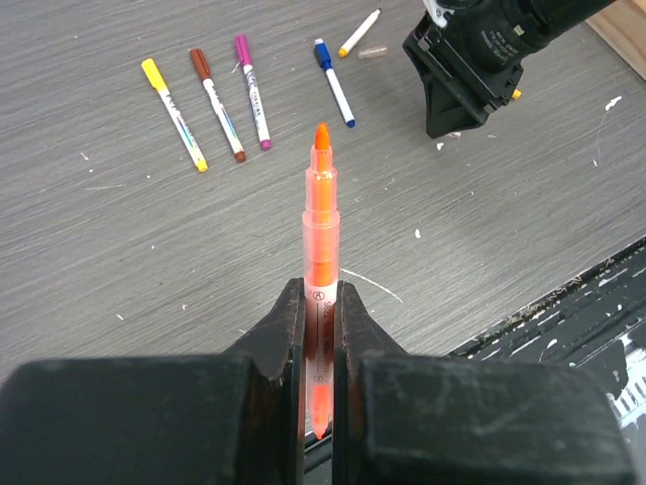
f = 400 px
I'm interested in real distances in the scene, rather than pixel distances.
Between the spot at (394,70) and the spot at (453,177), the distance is 14.4 centimeters.
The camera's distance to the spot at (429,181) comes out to 42.1 centimeters.
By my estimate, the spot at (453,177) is 42.6 centimeters from the camera.
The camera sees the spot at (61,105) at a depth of 40.1 centimeters.
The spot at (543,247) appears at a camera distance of 41.5 centimeters.
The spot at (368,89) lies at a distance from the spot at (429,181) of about 12.6 centimeters.
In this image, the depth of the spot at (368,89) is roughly 44.4 centimeters.
